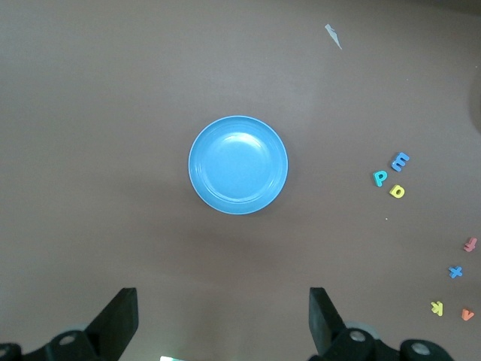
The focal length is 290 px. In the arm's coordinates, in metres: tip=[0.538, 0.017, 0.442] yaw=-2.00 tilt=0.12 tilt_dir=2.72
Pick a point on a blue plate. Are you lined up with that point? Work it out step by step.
Blue plate: at (237, 158)
Where the gripper would land: (237, 170)
Offset right in the image ≈ 0.002 m
Offset up in the image ≈ 0.025 m
Image right, in the arm's axes = (cos(yaw), sin(yaw)) = (cos(-2.00), sin(-2.00)) = (-0.416, -0.909)
Image up, in the arm's axes = (-sin(yaw), cos(yaw)) = (0.909, -0.416)
Move = offset right × image right + offset up × image up = 0.002 × (-0.416, -0.909) + 0.025 × (0.909, -0.416) = (0.022, -0.012) m
New position = tip + move = (0.538, 0.017) + (0.022, -0.012) = (0.560, 0.005) m
Distance to move = √(0.022² + (-0.012)²) = 0.025 m
Lined up (within 0.02 m)? 0.025 ≥ 0.02, so no
